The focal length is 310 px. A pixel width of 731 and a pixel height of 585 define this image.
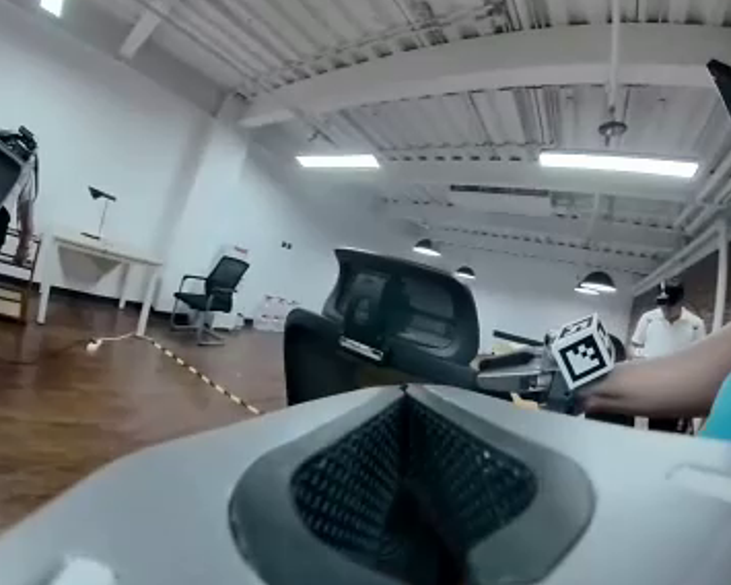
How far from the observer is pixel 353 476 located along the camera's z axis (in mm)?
82

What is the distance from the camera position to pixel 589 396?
365 mm

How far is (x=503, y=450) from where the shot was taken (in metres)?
0.07

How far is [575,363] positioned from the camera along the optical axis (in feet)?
1.22

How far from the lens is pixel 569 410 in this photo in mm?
381

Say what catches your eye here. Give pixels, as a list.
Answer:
- chair [392,322]

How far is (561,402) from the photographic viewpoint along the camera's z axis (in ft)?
1.27

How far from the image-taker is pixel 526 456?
6.6 cm

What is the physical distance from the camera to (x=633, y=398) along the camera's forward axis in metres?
0.33
